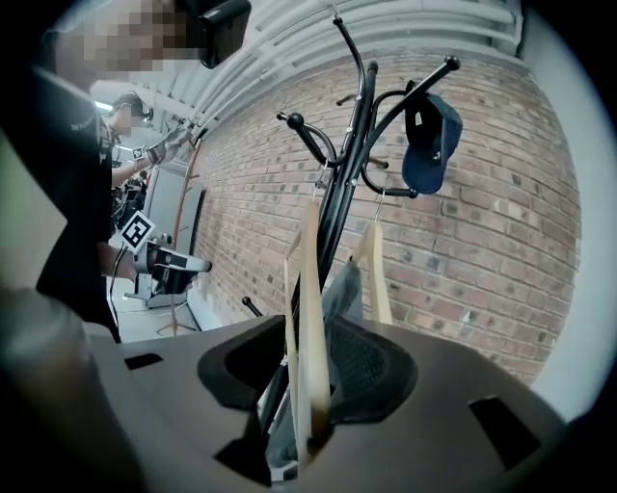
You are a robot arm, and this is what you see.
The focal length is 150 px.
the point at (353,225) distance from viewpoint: 20.4in
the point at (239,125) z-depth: 46.6in
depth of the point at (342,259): 20.9in
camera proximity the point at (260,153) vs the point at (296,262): the point at (296,262)
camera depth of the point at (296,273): 25.2in
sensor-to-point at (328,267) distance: 9.4in
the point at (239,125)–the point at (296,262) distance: 61.6in
